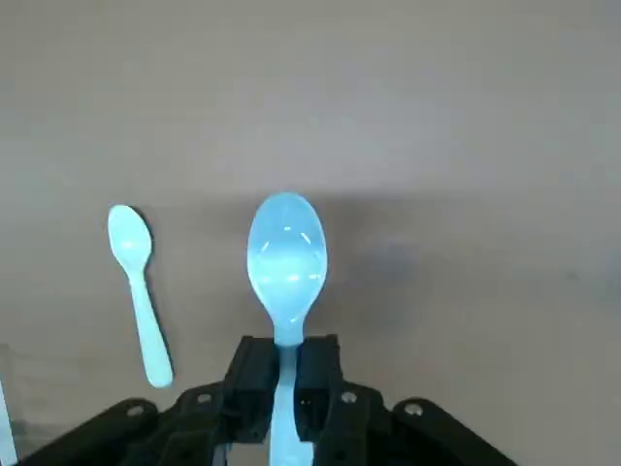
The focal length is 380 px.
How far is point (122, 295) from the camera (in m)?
0.31
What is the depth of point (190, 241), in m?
0.30
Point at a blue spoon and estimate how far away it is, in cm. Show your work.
Position in the image: (130, 238)
Opposite edges: (124, 206), (154, 386)
Size in the image = √((154 − 124)² + (386 − 206)²) = 182 px
Actual size ≈ 15.5 cm
Distance from the camera = focal length × actual size ÷ size in the image = 380 × 15.5 ÷ 182 = 32.4 cm
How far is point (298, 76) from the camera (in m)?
0.28
